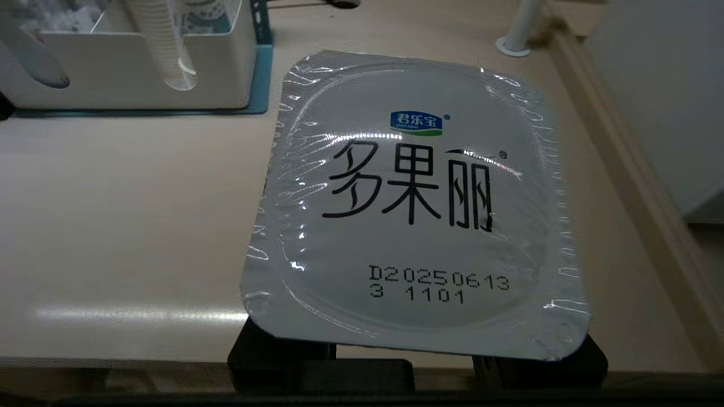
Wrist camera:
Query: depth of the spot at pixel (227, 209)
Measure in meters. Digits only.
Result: 0.381
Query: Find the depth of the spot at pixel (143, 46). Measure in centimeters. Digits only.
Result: 38.6
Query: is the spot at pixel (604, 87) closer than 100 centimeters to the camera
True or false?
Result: True.
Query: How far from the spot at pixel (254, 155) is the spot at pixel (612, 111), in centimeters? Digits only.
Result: 45.5
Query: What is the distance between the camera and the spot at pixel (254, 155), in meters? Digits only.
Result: 0.426
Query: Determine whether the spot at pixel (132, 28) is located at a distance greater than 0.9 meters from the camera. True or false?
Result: False.
